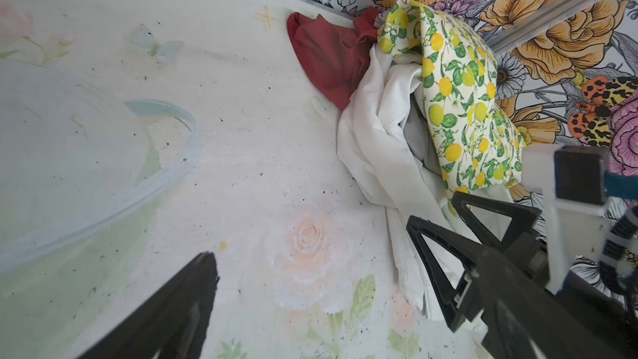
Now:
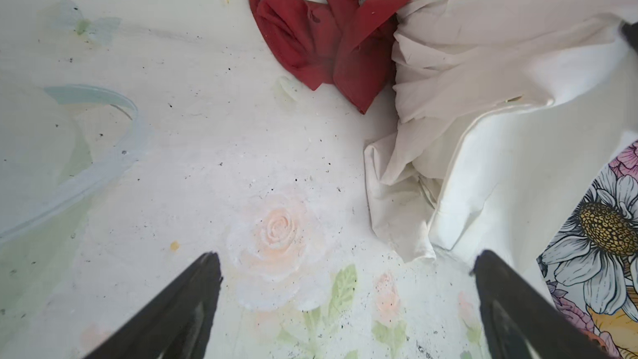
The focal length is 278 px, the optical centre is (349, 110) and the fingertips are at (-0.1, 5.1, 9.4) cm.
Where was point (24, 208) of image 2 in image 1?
[109, 203]
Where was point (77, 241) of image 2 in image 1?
[148, 235]
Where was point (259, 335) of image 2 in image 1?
[290, 331]
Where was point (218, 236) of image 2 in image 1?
[258, 239]
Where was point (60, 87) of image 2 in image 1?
[137, 101]
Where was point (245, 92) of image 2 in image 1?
[282, 110]
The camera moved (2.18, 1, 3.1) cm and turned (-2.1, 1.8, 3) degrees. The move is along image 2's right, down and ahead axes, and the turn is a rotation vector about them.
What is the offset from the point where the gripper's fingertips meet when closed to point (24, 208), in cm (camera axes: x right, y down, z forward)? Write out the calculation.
Match in image 1: (109, 203)
Lens distortion: small
Without the rotation = (109, 203) rotated by (2.1, -1.8, -3) degrees = (102, 207)
Disparity in x = 102 − 24 = 78 px
Pixels from centre = 102 − 349 = -247 px
Depth = (focal length × move right − pixels from centre × move ahead) / disparity = (278 × 2.18 − (-247) × 3.1) / 78 = (606.04 − (-765.7)) / 78 = 1371.74 / 78 = 17.6 cm
Right of the camera ≈ -20.6 cm
Down from the camera ≈ 5.8 cm
From the fingertips = (right, down, depth) − fingertips = (-20.6, 5.8, 17.6) − (-0.1, 5.1, 9.4) = (-20.5, 0.7, 8.2) cm
Is that point where the fingertips would close? no
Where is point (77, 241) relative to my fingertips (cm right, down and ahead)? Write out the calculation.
Match in image 1: (148, 235)
Lens distortion: small
Without the rotation = (148, 235) rotated by (2.1, -1.8, -3) degrees = (145, 236)
Disparity in x = 145 − 77 = 68 px
Pixels from centre = 145 − 349 = -204 px
Depth = (focal length × move right − pixels from centre × move ahead) / disparity = (278 × 2.18 − (-204) × 3.1) / 68 = (606.04 − (-632.4)) / 68 = 1238.44 / 68 = 18.2 cm
Right of the camera ≈ -17.8 cm
Down from the camera ≈ 8.0 cm
From the fingertips = (right, down, depth) − fingertips = (-17.8, 8.0, 18.2) − (-0.1, 5.1, 9.4) = (-17.7, 2.9, 8.8) cm
Is that point where the fingertips would close? no
